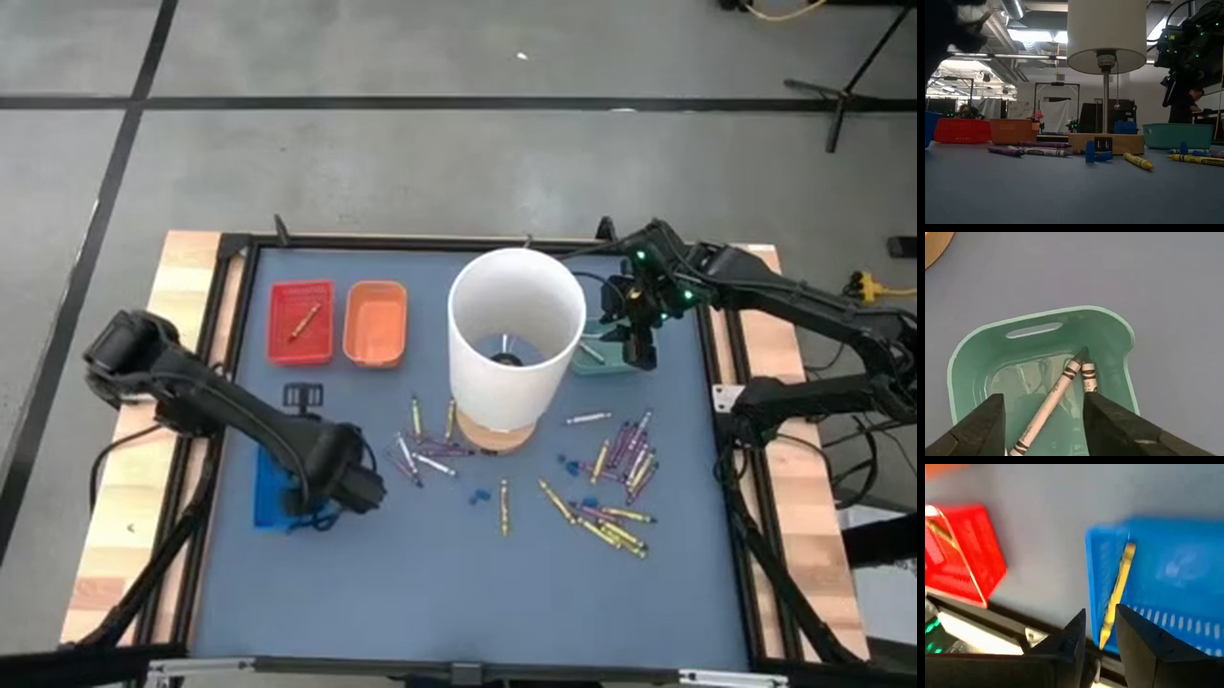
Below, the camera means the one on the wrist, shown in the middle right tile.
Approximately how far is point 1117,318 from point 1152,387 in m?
0.076

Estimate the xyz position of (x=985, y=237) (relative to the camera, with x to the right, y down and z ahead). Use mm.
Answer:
(-70, -85, 237)

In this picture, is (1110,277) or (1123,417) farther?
(1110,277)

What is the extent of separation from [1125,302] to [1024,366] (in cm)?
9.0

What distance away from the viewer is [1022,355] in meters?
0.215

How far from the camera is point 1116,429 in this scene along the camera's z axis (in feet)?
0.270

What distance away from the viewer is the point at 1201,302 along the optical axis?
0.824 ft

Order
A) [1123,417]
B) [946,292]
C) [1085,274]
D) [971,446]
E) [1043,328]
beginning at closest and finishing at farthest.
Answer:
[971,446]
[1123,417]
[1043,328]
[946,292]
[1085,274]

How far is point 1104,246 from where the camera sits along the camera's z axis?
9.84 inches

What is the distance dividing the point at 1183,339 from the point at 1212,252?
74 millimetres

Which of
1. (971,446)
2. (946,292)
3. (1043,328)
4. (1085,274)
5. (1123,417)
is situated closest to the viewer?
(971,446)

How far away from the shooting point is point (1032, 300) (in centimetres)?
23.1

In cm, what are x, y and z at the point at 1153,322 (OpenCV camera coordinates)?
(5.6, -1.5, 24.2)

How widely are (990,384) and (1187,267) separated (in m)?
0.174

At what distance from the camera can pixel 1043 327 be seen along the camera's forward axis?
200 millimetres

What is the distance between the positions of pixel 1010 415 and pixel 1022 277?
0.343ft

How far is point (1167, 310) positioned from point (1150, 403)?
7.1 centimetres

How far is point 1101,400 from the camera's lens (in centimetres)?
10.3

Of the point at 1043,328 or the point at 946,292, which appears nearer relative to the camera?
the point at 1043,328

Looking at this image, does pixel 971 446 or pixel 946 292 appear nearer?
pixel 971 446

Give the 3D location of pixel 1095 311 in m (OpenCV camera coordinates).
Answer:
(0.011, -0.018, 0.179)

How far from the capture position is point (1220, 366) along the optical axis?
242 mm

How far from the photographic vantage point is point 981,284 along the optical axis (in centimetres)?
22.8
